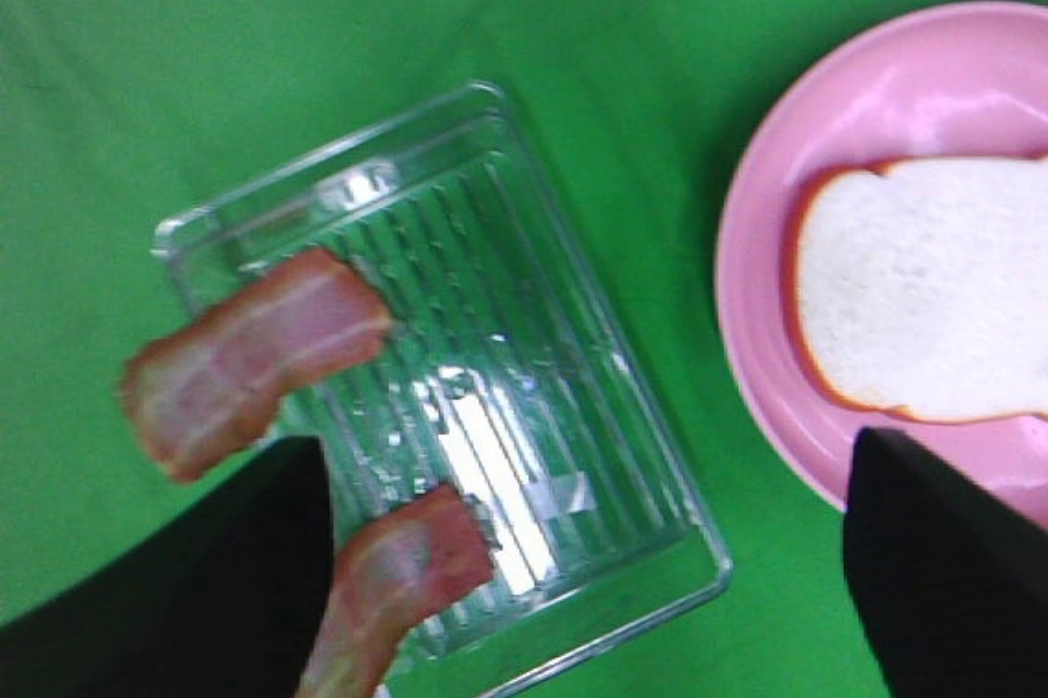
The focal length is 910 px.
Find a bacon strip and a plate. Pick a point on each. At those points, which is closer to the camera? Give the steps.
Bacon strip: pixel (203, 389), depth ≈ 29.7 cm
Plate: pixel (980, 76), depth ≈ 36.2 cm
Compare the depths: 29.7 < 36.2
Closer to the camera: bacon strip
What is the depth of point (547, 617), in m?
0.37
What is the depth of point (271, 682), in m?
0.10
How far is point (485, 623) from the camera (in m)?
0.37
